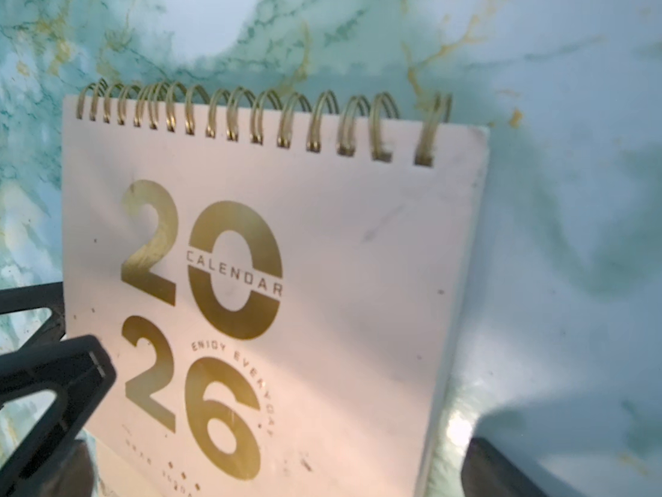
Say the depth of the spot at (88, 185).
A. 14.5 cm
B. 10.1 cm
A. 14.5 cm
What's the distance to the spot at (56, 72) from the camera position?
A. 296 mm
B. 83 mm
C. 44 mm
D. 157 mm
D. 157 mm
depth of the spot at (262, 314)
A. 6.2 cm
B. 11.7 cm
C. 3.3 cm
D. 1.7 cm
B. 11.7 cm
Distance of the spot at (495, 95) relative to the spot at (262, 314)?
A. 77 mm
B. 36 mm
A. 77 mm
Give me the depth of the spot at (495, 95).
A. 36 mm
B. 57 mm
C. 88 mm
C. 88 mm
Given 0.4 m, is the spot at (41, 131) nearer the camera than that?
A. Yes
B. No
A. Yes
